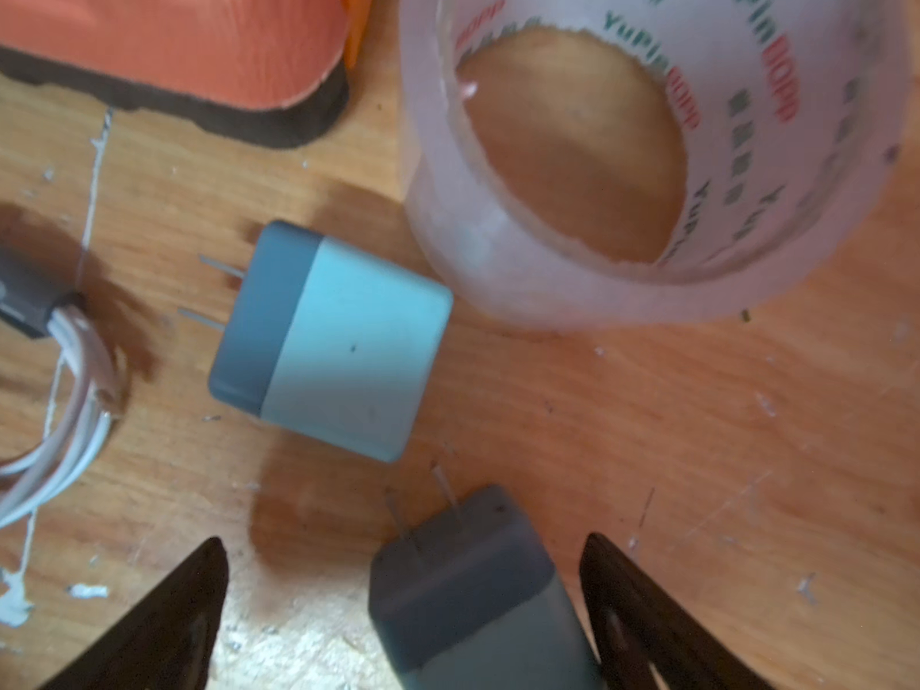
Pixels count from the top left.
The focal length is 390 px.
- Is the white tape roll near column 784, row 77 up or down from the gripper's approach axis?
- up
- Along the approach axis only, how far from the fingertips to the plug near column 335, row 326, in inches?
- 0.6 in
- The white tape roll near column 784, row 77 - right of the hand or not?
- yes
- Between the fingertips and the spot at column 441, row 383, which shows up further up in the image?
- the spot at column 441, row 383
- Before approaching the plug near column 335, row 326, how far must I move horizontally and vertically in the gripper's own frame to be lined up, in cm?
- 1.6 cm to the left and 5.1 cm up
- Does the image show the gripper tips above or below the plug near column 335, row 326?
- below
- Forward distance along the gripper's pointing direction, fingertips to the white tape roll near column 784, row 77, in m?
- 0.038 m
